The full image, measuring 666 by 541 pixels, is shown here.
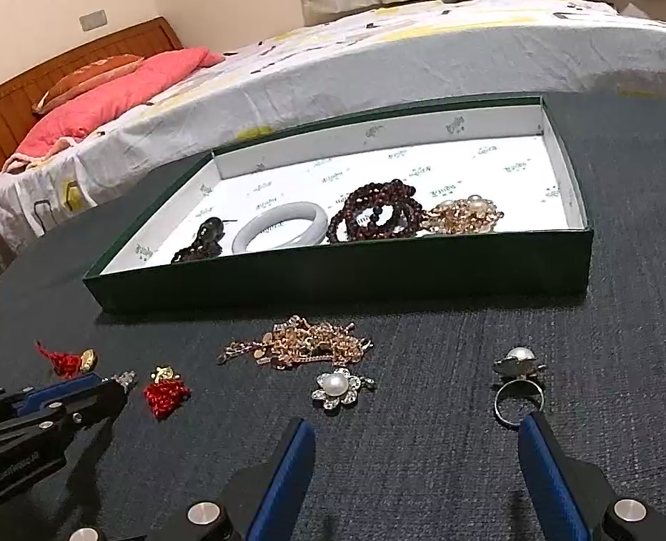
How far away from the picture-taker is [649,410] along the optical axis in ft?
0.406

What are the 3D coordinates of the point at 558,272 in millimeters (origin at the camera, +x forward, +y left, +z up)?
(178, -100, 1)

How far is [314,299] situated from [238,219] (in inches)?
6.06

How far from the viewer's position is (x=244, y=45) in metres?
2.083

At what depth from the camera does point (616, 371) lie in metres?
0.143

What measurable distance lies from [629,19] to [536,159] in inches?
21.98

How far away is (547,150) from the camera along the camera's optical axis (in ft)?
1.001

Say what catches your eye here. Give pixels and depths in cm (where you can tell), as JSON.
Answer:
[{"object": "box", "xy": [354, 274], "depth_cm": 21.4}, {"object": "pearl brooch", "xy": [340, 389], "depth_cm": 17.6}, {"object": "pearl ring", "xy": [519, 381]}]

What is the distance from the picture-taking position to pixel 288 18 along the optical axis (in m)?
1.938

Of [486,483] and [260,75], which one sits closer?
[486,483]

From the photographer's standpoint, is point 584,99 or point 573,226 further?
point 584,99

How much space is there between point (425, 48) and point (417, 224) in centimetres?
40.6

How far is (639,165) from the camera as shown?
26.0cm

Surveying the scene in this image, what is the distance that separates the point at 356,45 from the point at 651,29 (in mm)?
454

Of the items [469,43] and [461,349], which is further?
[469,43]

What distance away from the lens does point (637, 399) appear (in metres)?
0.129

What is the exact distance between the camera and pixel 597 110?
38.2cm

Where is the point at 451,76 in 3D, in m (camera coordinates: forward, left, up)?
(0.546, -0.150, 0.271)
